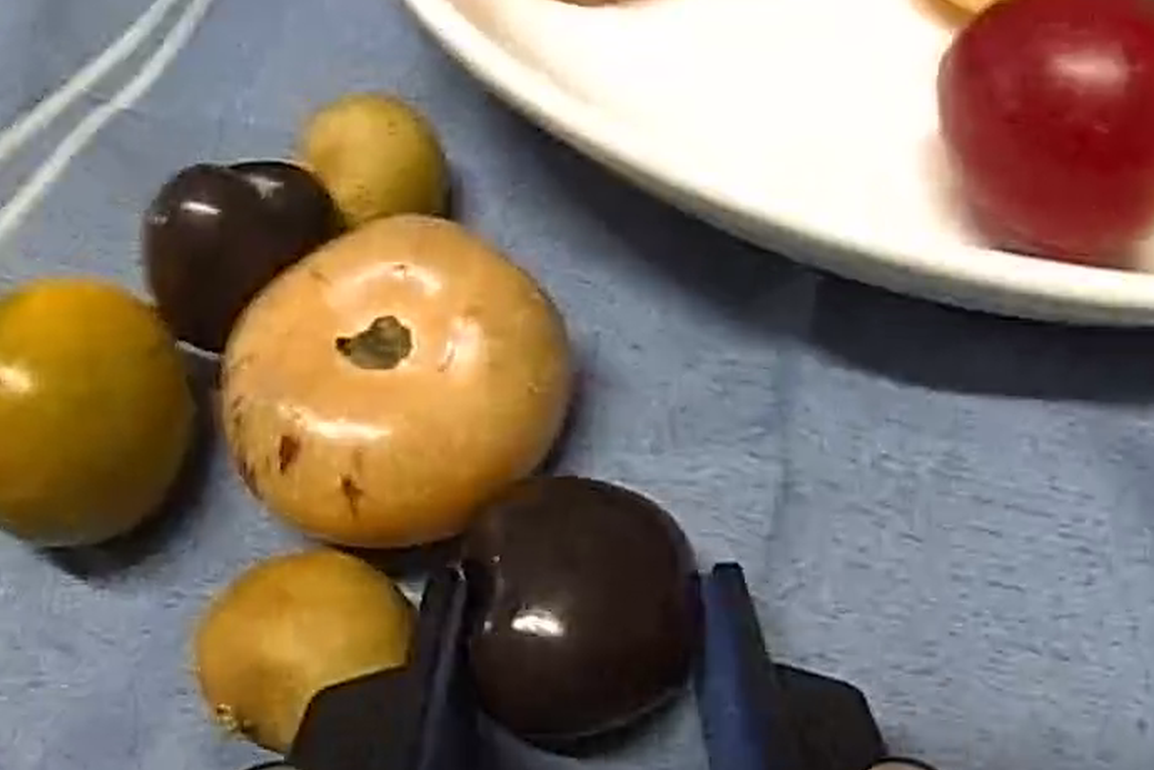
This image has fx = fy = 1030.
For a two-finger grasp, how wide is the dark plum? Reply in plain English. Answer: Edge to edge, the dark plum spans 0.026 metres.
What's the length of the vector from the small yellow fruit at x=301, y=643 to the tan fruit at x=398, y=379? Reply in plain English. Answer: A straight line from the small yellow fruit at x=301, y=643 to the tan fruit at x=398, y=379 would be 0.034 metres long.
